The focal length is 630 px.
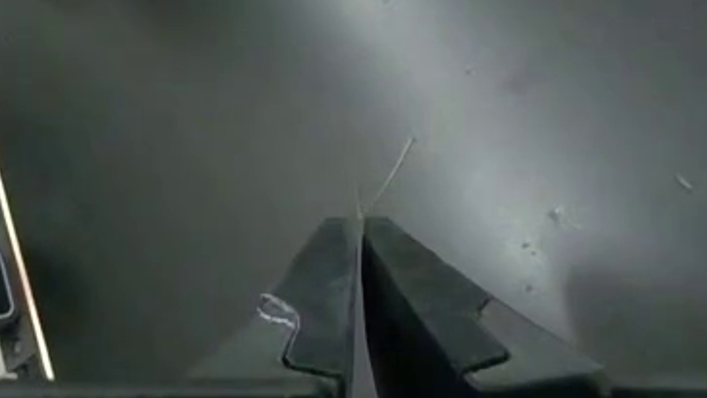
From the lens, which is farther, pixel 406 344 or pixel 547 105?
pixel 547 105

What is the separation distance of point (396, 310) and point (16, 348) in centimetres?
31.7

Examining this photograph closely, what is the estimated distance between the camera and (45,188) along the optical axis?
1.118 ft

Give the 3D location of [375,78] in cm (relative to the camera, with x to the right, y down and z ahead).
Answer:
(0.9, -5.0, 25.9)

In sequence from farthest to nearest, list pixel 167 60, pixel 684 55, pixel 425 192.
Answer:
1. pixel 167 60
2. pixel 425 192
3. pixel 684 55

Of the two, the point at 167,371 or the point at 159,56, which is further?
the point at 159,56

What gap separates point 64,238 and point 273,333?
0.298 metres

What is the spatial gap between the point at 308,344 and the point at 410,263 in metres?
0.025

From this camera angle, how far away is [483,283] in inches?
9.09

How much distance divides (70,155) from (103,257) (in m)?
0.064

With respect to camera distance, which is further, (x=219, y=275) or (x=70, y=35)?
(x=70, y=35)

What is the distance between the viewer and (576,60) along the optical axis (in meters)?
0.226

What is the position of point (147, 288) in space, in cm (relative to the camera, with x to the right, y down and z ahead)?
(-9.8, 4.3, 29.8)

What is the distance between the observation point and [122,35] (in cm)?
33.0

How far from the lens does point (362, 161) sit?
25.7 cm

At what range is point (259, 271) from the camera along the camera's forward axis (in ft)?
0.893

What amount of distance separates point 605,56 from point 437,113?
62 mm

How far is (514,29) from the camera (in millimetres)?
237

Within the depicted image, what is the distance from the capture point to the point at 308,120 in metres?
0.271

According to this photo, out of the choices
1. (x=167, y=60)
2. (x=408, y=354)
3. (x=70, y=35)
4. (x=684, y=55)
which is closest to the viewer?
(x=408, y=354)

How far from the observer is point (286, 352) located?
64 millimetres

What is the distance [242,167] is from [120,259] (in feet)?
0.272

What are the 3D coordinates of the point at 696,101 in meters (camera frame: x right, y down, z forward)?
(0.110, -0.032, 0.208)
